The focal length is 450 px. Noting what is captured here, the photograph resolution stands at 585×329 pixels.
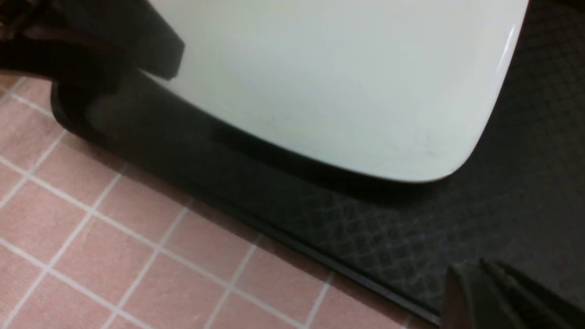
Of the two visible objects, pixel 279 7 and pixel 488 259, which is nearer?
pixel 488 259

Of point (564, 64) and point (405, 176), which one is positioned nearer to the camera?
point (405, 176)

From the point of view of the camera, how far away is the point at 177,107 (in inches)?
12.23

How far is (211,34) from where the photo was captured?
33.4cm

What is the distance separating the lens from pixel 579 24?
34.1 centimetres

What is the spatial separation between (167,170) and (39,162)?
3.21 inches

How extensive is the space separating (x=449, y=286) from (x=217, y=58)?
0.862 ft

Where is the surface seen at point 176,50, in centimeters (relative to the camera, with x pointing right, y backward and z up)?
(-6.2, -24.8, 6.1)

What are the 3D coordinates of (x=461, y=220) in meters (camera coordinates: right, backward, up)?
(0.106, -0.282, -0.035)

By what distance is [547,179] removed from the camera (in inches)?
11.51

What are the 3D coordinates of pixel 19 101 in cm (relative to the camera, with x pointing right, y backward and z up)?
(-18.2, -31.4, 4.2)

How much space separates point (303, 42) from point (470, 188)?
0.155 meters

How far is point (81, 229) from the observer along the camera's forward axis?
283mm

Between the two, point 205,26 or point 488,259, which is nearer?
point 488,259

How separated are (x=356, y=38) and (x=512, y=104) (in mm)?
119

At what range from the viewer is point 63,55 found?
0.202 metres

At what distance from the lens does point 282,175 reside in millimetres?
293

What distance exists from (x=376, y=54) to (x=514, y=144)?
11.3 centimetres

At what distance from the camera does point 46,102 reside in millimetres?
314

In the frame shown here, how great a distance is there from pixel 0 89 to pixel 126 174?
0.352 feet

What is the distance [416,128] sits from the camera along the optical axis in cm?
30.4
